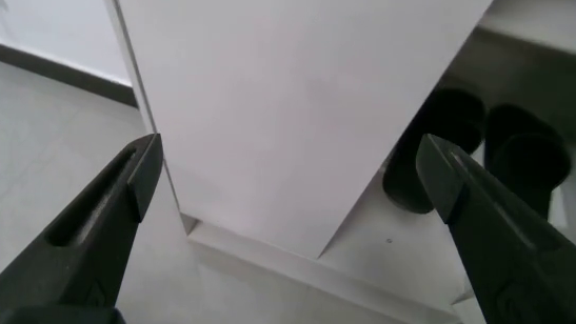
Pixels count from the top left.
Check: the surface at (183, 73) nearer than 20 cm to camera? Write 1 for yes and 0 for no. 0
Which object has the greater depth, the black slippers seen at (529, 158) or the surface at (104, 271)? That would be the black slippers seen at (529, 158).
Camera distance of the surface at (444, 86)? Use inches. Its depth is about 22.8 in.
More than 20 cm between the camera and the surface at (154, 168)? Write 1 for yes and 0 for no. 0
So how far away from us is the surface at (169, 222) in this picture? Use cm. Maybe 77.7 cm.
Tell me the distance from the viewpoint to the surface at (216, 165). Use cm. The surface at (216, 165) sits about 46.2 cm away.
